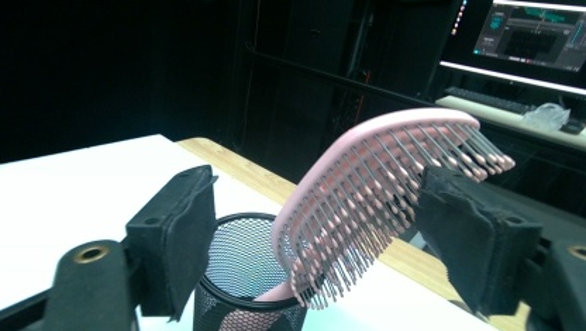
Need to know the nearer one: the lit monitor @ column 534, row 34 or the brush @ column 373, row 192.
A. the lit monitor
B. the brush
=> B. the brush
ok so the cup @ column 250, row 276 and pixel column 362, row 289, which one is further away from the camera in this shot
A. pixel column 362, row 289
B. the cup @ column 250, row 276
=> A. pixel column 362, row 289
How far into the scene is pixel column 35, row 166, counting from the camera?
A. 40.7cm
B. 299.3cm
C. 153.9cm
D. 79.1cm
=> A. 40.7cm
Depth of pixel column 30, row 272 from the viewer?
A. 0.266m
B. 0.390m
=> A. 0.266m
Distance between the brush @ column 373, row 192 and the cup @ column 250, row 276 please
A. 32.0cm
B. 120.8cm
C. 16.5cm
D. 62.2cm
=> C. 16.5cm
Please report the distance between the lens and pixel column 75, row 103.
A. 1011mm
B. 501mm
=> A. 1011mm
